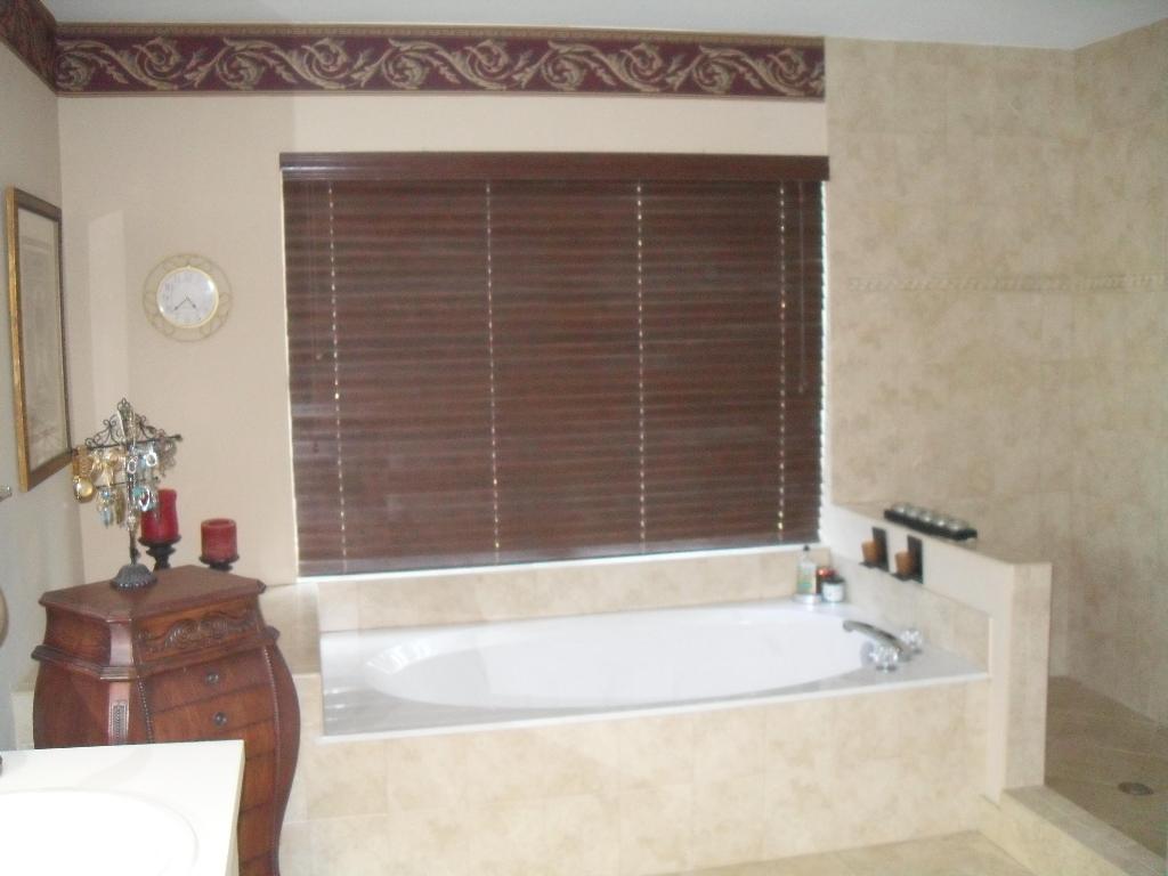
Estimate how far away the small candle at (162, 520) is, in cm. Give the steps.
Edge pixels: (161, 488), (161, 544)
Real size ≈ 16.5 cm
Size in the image = 544 - 488 = 56 px
Focal length ≈ 1180 px
Depth = focal length · real size / size in the image = 1180 · 16.5 / 56 = 347.7 cm
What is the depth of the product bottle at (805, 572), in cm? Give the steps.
Edge pixels: (807, 545), (807, 600)
Real size ≈ 19.9 cm
Size in the image = 600 - 545 = 55 px
Depth = focal length · real size / size in the image = 1180 · 19.9 / 55 = 426.9 cm
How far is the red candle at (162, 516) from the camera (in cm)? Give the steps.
Edge pixels: (161, 488), (161, 544)
Real size ≈ 16.5 cm
Size in the image = 544 - 488 = 56 px
Depth = focal length · real size / size in the image = 1180 · 16.5 / 56 = 347.7 cm
